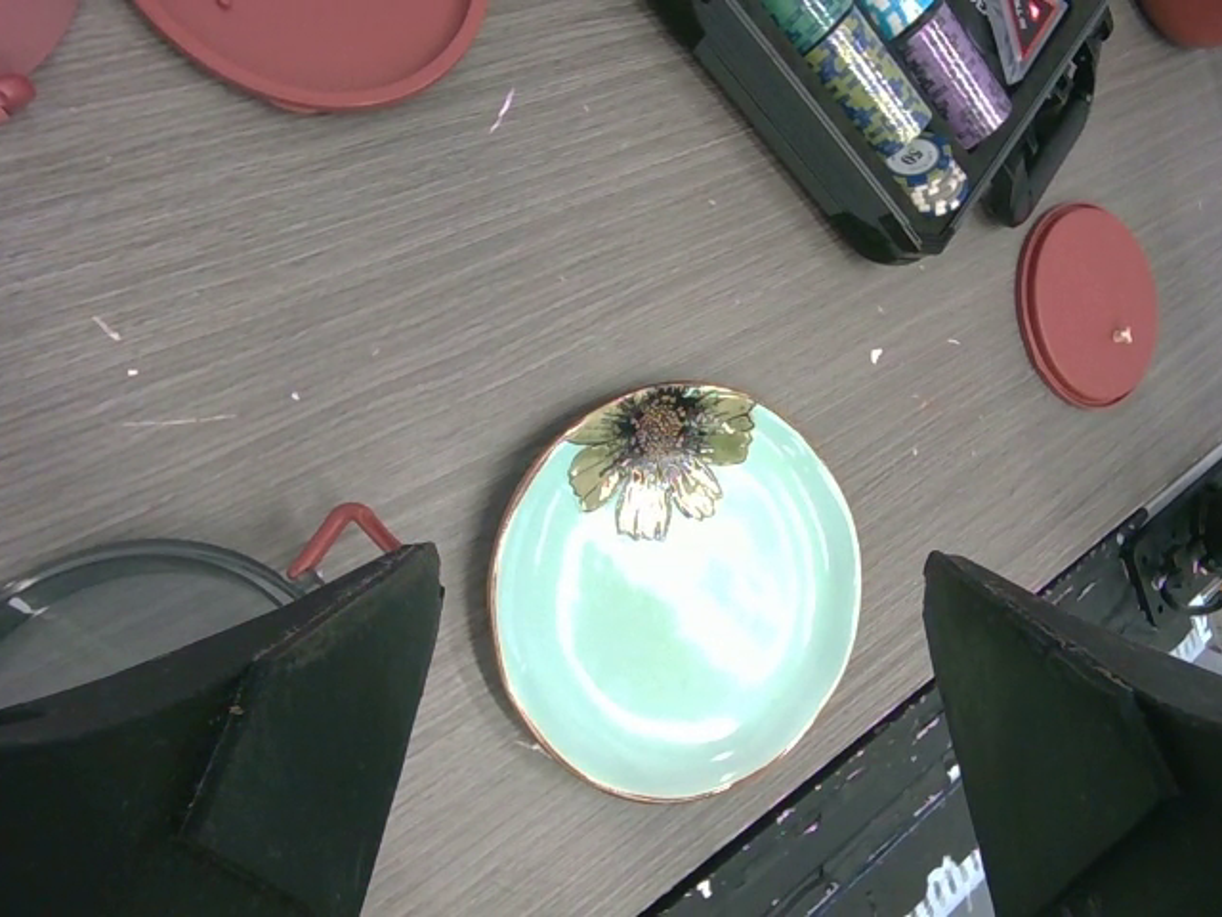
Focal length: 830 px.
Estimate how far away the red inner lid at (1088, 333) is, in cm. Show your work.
Real size ≈ 13.9 cm
Edge pixels: (1088, 205), (1088, 405)
Size in pixels = 405 - 205 = 200 px
Depth = focal length × real size / size in pixels = 830 × 13.9 / 200 = 57.7 cm
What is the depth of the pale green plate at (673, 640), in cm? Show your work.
Real size ≈ 19.3 cm
Edge pixels: (526, 718), (825, 468)
Size in pixels = √((825 - 526)² + (718 - 468)²) = 390 px
Depth = focal length × real size / size in pixels = 830 × 19.3 / 390 = 41.1 cm
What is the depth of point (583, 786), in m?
0.388
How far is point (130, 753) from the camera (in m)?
0.067
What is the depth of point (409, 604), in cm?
13.4
